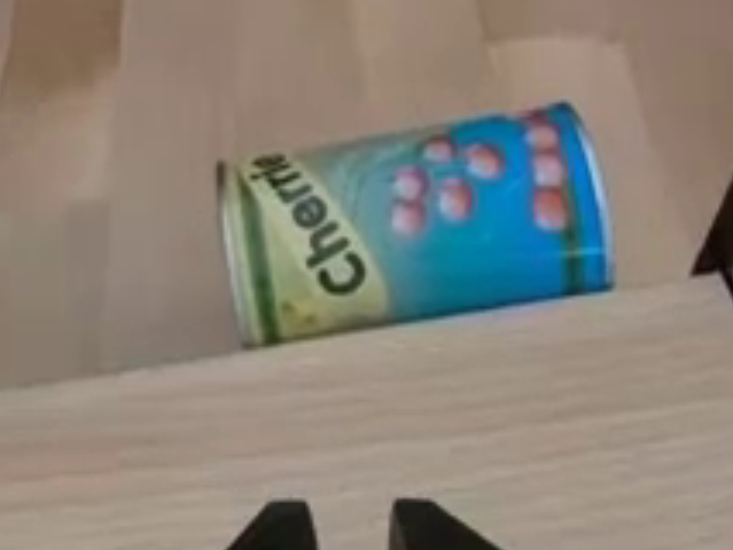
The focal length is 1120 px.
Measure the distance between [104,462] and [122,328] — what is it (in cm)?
8.9

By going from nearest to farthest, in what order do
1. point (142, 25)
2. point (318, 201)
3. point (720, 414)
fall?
1. point (720, 414)
2. point (318, 201)
3. point (142, 25)

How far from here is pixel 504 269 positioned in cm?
29.5

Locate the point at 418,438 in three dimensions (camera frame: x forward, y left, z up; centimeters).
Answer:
(27.2, -1.2, -4.0)

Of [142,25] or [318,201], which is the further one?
[142,25]

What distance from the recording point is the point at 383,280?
0.959 ft

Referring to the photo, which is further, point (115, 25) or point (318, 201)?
point (115, 25)

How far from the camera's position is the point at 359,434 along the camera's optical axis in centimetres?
27.4

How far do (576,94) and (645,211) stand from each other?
58 millimetres

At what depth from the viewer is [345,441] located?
0.272 m

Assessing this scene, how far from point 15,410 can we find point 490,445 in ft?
0.400

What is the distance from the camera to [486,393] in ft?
0.916

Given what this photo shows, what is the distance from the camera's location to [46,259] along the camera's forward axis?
374mm

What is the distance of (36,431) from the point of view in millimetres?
279

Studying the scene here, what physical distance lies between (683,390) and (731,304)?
0.098 feet

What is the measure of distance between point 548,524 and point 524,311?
0.061 metres

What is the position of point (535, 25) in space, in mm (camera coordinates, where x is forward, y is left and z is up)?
(433, -61, 92)

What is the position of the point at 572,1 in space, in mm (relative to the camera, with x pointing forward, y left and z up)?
(442, -76, 103)

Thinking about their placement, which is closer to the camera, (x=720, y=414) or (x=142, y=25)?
(x=720, y=414)

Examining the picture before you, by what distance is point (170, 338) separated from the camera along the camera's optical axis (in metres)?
0.350

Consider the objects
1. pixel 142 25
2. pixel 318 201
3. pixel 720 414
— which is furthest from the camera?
pixel 142 25

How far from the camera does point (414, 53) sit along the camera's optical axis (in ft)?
1.404
